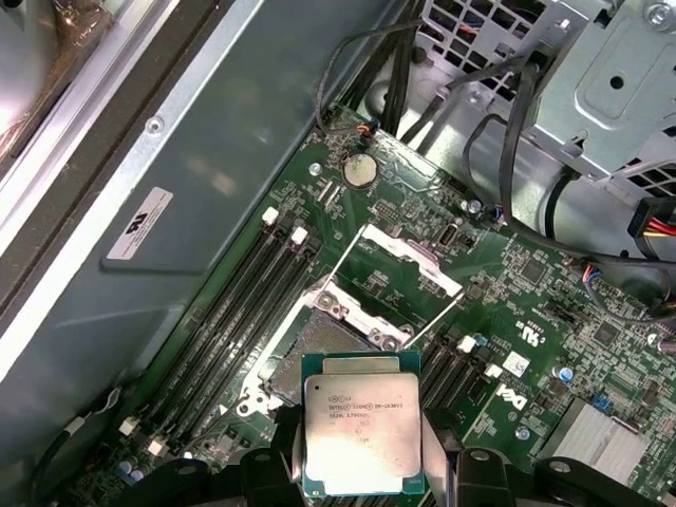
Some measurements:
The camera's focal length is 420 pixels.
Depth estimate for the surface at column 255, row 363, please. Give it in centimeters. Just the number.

25.6

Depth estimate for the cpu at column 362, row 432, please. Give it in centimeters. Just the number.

14.7

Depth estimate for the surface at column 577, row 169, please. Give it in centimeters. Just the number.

18.8

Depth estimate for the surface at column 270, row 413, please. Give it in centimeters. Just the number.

25.3

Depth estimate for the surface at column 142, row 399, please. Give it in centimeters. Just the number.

25.6

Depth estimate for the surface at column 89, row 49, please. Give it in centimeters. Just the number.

28.6

